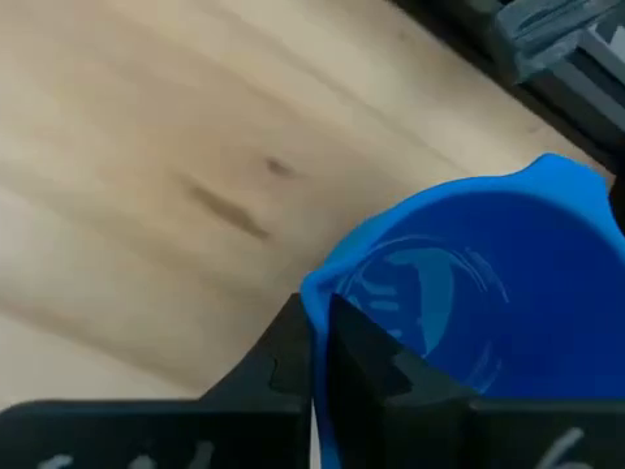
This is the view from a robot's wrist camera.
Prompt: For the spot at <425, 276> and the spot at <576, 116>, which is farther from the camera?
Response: the spot at <576, 116>

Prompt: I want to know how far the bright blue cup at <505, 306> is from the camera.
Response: 136 millimetres

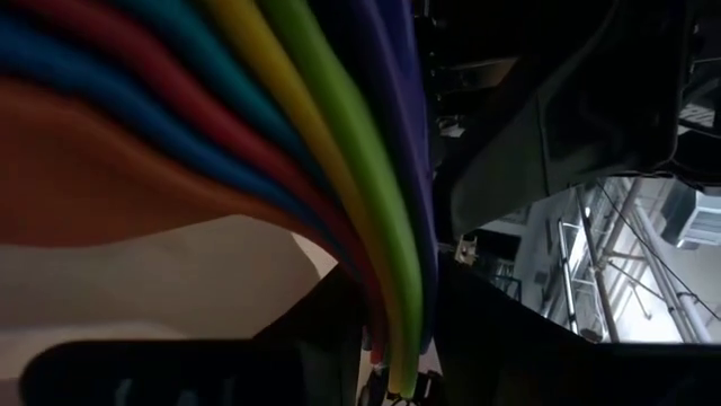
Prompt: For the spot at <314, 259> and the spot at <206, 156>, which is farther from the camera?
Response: the spot at <314, 259>

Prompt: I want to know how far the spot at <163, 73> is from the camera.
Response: 67 millimetres

